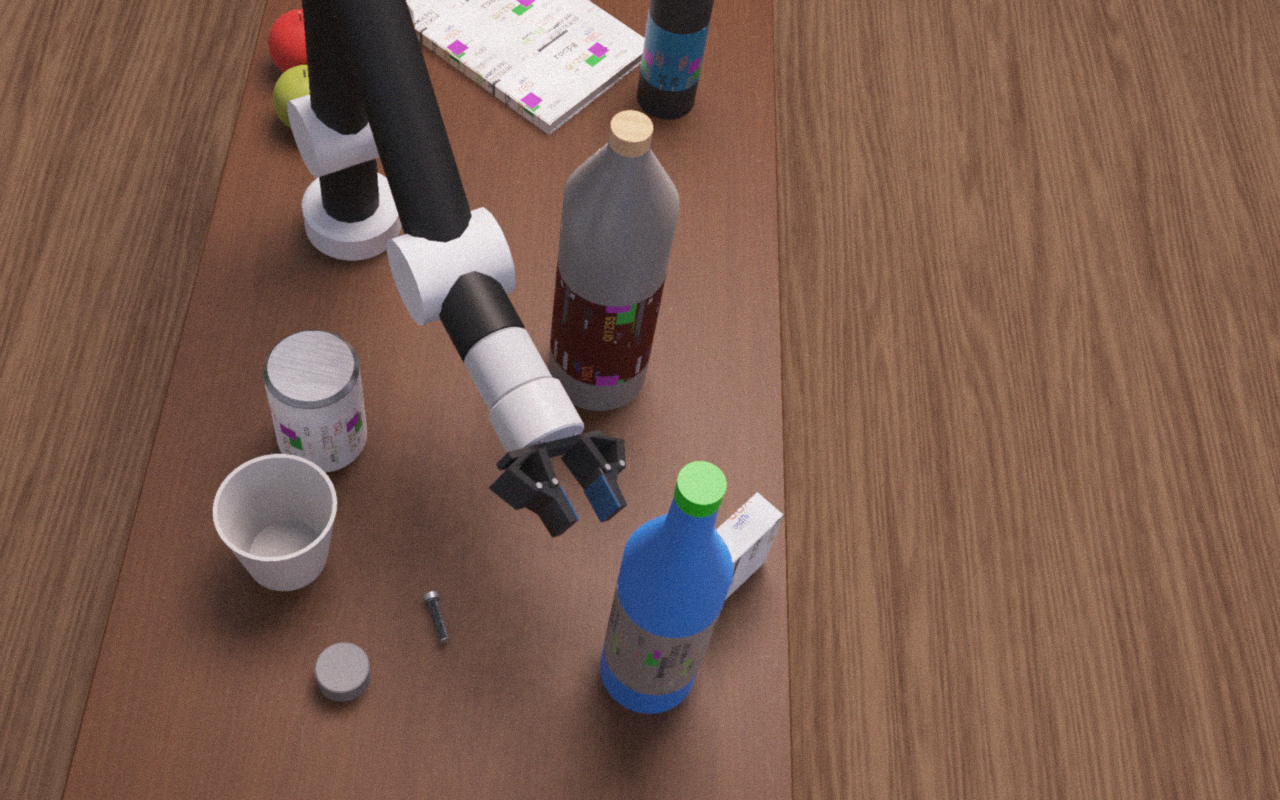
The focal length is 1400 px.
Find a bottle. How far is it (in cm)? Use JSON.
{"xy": [668, 597], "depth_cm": 91.8}
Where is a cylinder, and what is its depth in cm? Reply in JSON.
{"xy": [342, 671], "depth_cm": 105.4}
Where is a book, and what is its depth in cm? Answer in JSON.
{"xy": [532, 51], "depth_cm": 143.1}
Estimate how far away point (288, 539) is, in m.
1.125
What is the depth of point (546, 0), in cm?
147.3
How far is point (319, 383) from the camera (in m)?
1.083
